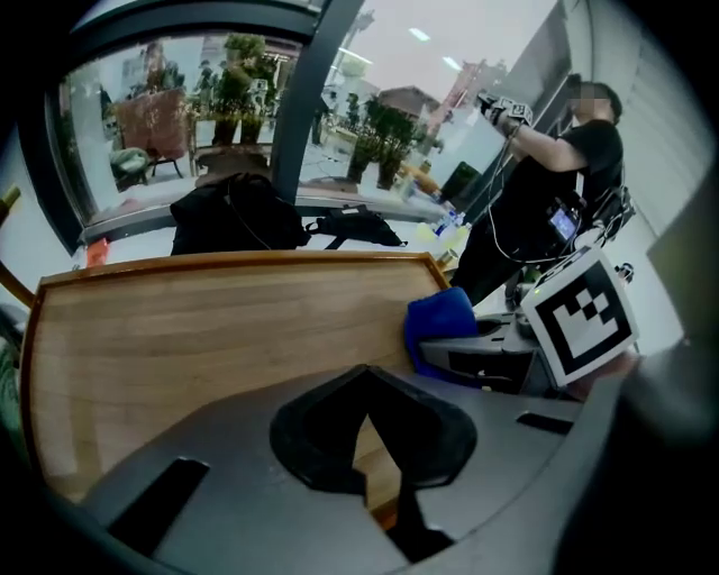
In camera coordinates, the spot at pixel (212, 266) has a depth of 0.140 m.
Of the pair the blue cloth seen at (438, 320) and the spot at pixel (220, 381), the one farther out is the blue cloth seen at (438, 320).
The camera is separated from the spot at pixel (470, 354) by 0.125 m.
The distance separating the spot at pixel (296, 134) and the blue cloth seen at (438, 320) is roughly 0.582 m.
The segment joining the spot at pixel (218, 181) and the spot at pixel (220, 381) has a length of 0.529 m.
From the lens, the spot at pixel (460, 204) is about 1.410 m away.
